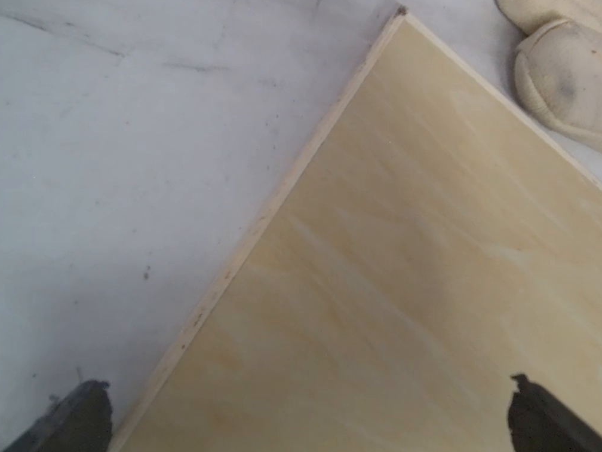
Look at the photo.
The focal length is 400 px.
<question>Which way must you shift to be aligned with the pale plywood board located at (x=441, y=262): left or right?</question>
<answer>Aligning the TCP with the pale plywood board located at (x=441, y=262) requires a shift to the right.</answer>
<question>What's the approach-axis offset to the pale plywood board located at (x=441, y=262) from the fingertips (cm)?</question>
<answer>To be level with the pale plywood board located at (x=441, y=262), the gripper must still advance 3.9cm.</answer>
